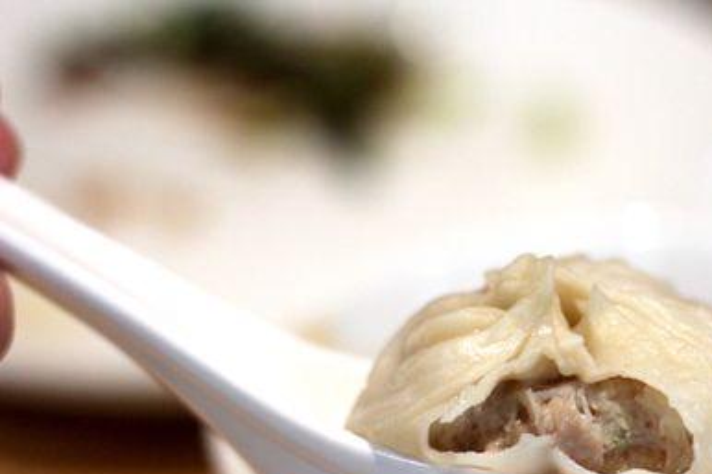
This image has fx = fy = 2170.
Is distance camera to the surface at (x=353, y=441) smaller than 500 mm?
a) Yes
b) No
a
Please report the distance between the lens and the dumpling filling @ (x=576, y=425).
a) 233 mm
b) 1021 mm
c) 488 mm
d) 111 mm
a
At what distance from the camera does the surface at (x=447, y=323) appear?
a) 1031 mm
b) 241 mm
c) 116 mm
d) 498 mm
b
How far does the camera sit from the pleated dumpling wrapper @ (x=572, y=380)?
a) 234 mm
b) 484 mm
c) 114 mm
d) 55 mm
a
